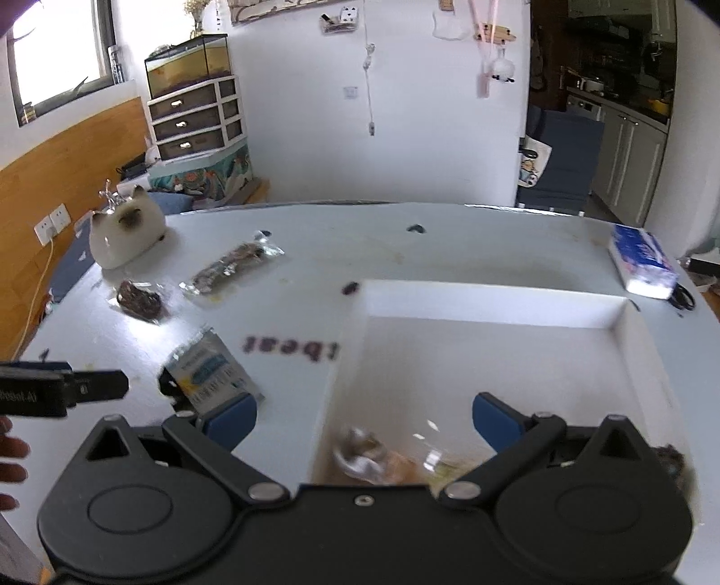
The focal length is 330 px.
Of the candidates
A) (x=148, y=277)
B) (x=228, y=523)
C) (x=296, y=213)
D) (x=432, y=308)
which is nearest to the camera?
(x=228, y=523)

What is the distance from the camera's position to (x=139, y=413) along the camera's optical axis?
0.980 feet

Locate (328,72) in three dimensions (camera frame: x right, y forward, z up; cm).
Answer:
(-14.9, 104.6, 93.2)

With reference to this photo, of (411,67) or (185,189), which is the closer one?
(411,67)

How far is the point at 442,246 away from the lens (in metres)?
0.484

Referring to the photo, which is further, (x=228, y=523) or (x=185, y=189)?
(x=185, y=189)

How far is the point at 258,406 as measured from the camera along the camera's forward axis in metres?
0.307

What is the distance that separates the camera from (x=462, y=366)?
0.323m

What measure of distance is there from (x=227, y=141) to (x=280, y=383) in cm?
117.7

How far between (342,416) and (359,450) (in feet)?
0.158

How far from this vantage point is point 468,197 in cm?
135.7

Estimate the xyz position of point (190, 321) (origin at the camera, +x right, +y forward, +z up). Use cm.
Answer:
(-23.6, 40.2, -1.1)

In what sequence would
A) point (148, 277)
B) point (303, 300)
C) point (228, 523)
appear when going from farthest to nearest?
point (148, 277)
point (303, 300)
point (228, 523)

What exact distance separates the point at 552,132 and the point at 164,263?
1452mm

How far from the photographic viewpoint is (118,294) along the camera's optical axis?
1.430 ft

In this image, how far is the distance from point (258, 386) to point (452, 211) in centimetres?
43.9

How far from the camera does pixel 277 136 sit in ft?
4.133

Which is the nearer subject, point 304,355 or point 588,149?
point 304,355

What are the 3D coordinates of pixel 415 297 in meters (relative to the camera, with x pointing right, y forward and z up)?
(0.051, 0.358, 0.017)

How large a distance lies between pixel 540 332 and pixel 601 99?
8.890 ft

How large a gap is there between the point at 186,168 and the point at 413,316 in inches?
45.52

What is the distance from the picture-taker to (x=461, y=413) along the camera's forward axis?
28.6 centimetres

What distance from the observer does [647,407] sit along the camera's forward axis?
24.6 centimetres
